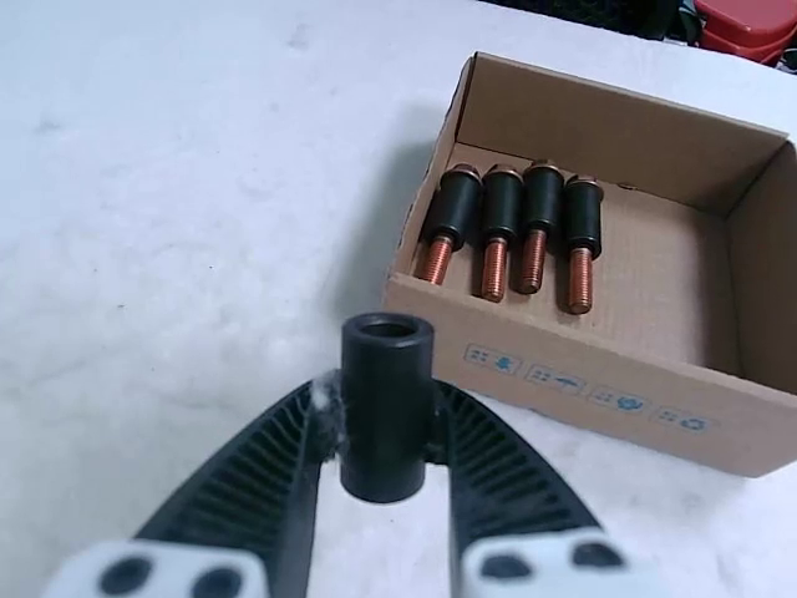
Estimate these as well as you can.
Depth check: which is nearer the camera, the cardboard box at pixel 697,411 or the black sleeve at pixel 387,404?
Pretty sure it's the black sleeve.

